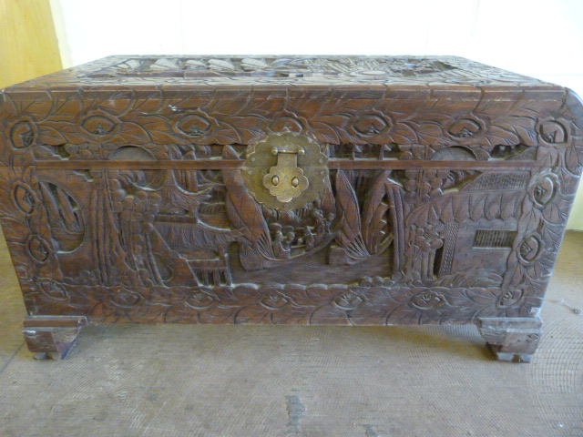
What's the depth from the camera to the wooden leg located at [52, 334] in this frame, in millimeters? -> 826
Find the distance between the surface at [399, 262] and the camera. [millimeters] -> 807
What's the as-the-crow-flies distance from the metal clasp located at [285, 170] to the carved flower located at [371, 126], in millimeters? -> 123
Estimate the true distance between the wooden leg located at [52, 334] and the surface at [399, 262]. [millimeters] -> 496
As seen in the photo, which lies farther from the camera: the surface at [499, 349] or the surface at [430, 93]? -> surface at [499, 349]
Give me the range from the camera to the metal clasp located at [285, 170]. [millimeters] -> 758
